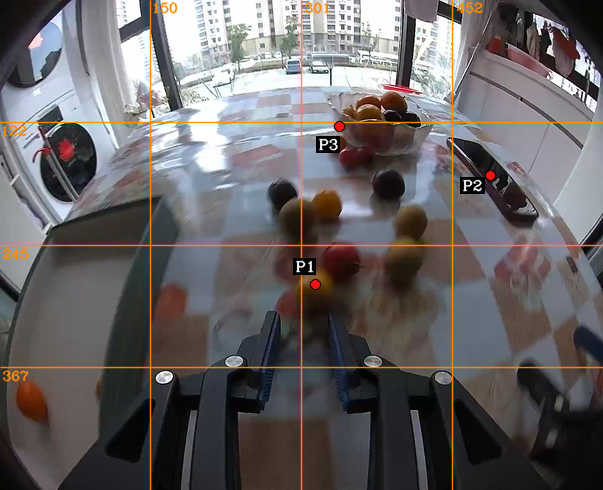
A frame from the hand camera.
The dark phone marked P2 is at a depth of 21 centimetres.
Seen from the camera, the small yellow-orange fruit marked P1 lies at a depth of 12 centimetres.
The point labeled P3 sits 23 centimetres from the camera.
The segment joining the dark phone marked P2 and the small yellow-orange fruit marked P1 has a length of 27 centimetres.
